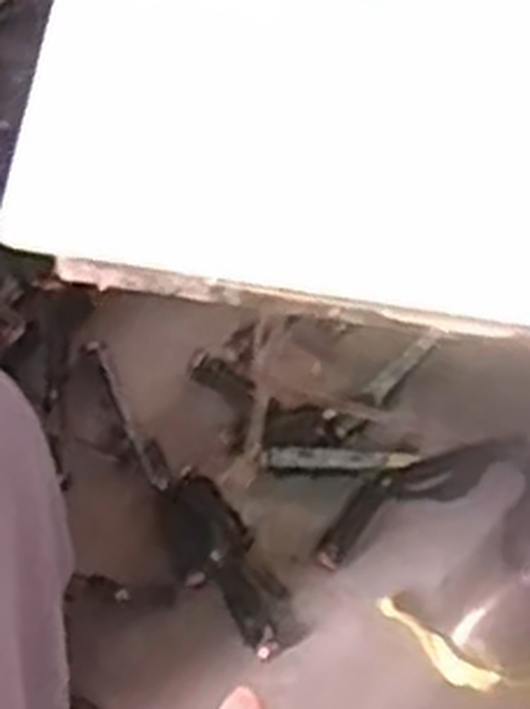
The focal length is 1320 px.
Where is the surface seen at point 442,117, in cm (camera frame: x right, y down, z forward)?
(6.0, -7.9, 44.1)

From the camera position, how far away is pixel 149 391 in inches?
34.20

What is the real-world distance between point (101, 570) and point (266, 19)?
0.45m

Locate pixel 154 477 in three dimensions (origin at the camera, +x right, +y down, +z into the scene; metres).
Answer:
(-0.072, 0.080, 0.858)

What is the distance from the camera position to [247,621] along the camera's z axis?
2.677ft

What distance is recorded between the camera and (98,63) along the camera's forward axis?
43.7 centimetres

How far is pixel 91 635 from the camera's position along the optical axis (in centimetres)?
79.6

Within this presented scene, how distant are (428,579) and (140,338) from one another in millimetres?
241

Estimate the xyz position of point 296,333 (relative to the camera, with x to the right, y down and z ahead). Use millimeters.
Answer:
(21, -14, 875)

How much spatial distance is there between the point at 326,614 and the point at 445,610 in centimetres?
7.4

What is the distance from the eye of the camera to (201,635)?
0.81 meters

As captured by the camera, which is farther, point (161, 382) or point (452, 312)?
point (161, 382)

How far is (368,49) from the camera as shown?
0.45 meters

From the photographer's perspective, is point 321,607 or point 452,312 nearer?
point 452,312

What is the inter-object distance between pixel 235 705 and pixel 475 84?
217 mm

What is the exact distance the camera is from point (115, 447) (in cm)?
84.8

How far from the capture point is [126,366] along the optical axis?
0.86 m

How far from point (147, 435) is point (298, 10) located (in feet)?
1.51

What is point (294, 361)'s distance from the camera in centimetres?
88.0

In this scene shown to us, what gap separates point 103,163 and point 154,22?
0.05 metres
